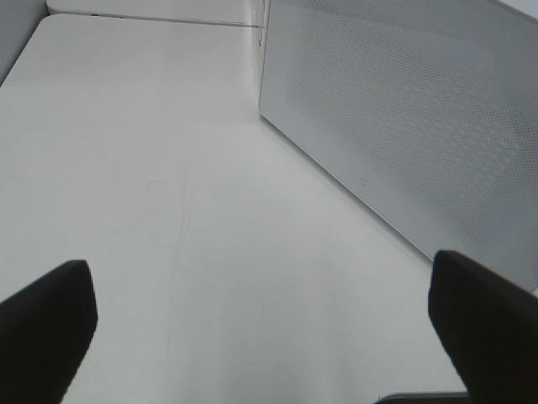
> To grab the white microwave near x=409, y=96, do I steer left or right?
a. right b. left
a
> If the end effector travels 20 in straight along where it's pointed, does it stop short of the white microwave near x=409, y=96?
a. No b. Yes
a
